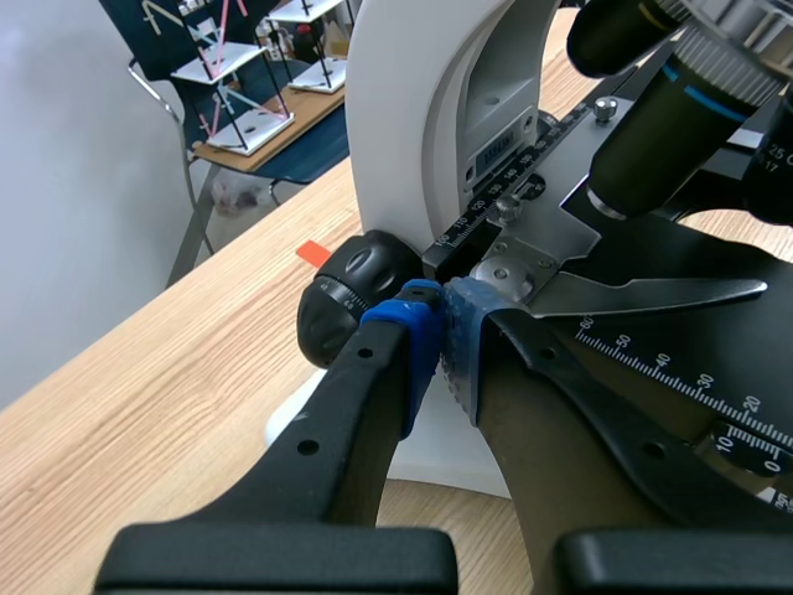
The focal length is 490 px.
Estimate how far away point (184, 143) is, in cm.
118.9
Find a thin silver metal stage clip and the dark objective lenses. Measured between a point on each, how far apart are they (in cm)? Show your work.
Thin silver metal stage clip: at (620, 296), depth ≈ 13.0 cm
Dark objective lenses: at (644, 149), depth ≈ 11.2 cm
Offset in the image plane ≈ 3.4 cm
Depth offset = 13.0 - 11.2 = 1.8 cm
Straight-line distance = sqrt(offset in the image plane^2 + depth offset^2) = sqrt(3.4^2 + 1.8^2) = 3.8 cm
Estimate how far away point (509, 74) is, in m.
0.18
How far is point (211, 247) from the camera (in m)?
1.59
